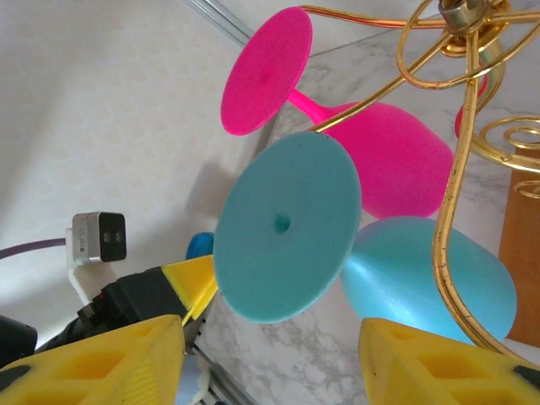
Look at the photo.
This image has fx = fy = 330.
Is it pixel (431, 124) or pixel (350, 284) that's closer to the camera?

pixel (350, 284)

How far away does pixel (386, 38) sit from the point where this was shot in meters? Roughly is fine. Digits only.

0.62

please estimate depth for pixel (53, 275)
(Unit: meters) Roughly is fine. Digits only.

0.61

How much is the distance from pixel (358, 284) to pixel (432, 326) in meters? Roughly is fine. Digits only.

0.04

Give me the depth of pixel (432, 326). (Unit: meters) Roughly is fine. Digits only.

0.16

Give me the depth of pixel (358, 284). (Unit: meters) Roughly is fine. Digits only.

0.16

